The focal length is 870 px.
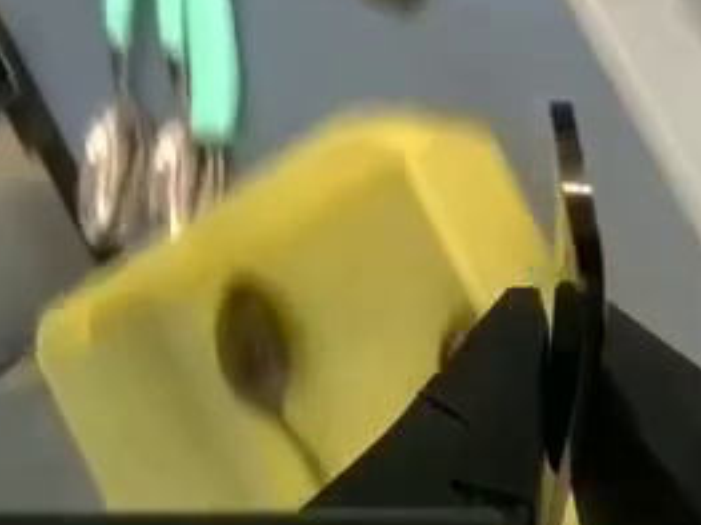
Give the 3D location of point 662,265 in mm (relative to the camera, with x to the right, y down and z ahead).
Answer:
(100, 1, 267)

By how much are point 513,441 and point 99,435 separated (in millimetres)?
313

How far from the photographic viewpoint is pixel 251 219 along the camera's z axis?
323mm

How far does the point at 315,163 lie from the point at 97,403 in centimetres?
14.7

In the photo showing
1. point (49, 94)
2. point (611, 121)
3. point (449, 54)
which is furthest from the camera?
point (49, 94)

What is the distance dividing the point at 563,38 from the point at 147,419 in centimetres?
22.6

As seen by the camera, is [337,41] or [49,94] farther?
[49,94]

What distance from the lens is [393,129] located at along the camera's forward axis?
0.246m

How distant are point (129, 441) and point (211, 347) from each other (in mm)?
49

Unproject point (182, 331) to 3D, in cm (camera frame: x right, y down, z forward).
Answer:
(-7.0, 2.9, 39.1)

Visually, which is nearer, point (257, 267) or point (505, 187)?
point (505, 187)

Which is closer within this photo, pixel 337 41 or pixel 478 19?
pixel 478 19

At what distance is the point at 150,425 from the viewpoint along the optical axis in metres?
0.373

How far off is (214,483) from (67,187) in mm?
151

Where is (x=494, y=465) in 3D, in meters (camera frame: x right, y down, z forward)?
(0.011, 0.015, 0.064)

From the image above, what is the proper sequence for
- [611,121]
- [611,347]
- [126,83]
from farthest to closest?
[126,83], [611,121], [611,347]

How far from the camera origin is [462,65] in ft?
0.949

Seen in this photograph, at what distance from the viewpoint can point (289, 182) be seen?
291mm

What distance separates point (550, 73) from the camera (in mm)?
272

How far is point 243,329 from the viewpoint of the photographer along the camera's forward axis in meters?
0.368

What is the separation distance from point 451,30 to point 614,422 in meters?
0.231

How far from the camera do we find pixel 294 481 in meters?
0.382

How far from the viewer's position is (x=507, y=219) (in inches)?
10.70
